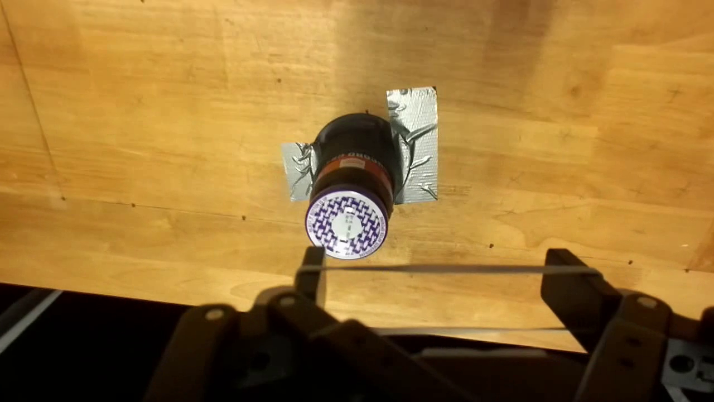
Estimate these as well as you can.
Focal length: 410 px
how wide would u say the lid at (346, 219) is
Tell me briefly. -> Width-wise, the lid at (346, 219) comes in at 6.4 centimetres.
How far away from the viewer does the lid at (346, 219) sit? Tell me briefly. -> Measured from the camera, the lid at (346, 219) is 32.0 centimetres away.
